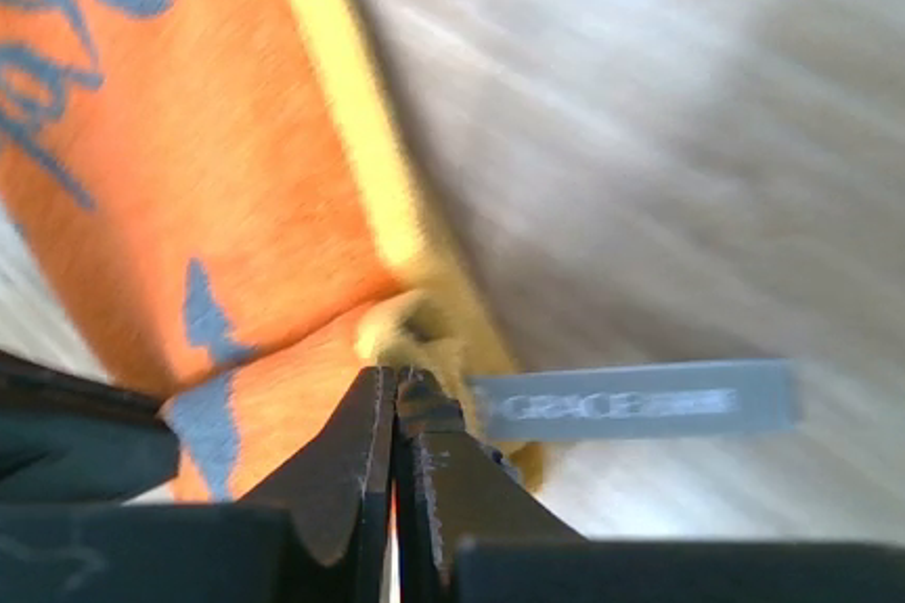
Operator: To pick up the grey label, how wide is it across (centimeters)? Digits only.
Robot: 1.2
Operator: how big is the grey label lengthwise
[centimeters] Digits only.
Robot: 5.4
